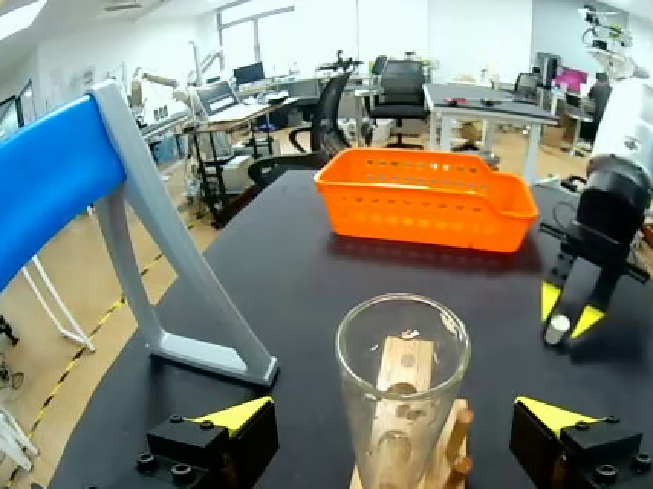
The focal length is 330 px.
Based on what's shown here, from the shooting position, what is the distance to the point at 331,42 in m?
4.545

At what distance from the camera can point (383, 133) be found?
3269 mm

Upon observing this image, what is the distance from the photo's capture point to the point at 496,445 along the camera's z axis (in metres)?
0.188

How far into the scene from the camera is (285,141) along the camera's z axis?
397.1cm

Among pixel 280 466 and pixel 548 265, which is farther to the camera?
pixel 548 265

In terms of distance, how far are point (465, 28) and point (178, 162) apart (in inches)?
177.53

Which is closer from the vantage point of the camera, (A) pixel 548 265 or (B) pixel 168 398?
(B) pixel 168 398

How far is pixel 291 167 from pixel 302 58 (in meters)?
4.546

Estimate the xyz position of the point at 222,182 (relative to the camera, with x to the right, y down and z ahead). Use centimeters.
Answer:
(-69.6, -41.5, 205.3)

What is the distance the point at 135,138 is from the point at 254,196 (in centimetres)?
239.0

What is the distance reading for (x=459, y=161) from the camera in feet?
1.531

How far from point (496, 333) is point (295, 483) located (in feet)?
0.764

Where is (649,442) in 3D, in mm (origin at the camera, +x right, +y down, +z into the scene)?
(271, 167, 132)

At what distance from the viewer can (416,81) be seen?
2.888 m

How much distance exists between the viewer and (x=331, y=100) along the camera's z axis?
1280 millimetres

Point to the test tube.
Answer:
(404, 428)

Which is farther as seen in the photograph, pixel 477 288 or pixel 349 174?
pixel 349 174

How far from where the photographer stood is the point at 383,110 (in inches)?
108.89
